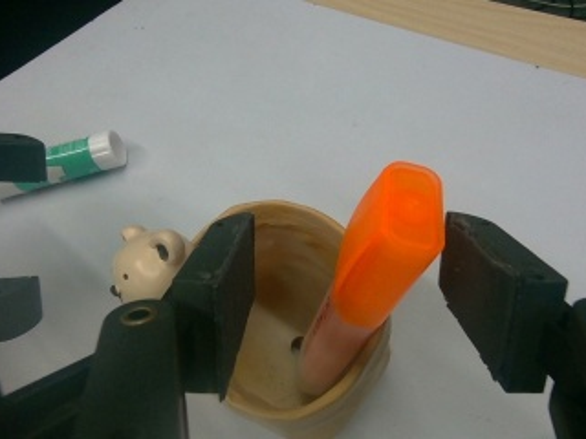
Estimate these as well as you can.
**Which one is deeper in the image, point (35, 390) or point (273, 289)? Format: JSON**
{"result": "point (273, 289)"}

**For point (66, 260) and point (337, 288), which is farther from the camera? Format: JSON**
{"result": "point (66, 260)"}

**Of point (462, 203) and point (21, 216), which sits deeper in the scene? Format: JSON**
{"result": "point (21, 216)"}

**Could you tell me how far apart point (66, 260) and point (337, 288) really are? Answer in mm. Format: JSON**
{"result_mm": 225}

**Tell me the distance from the viewpoint to point (79, 216). Answer in mm. Format: JSON**
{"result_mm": 268}

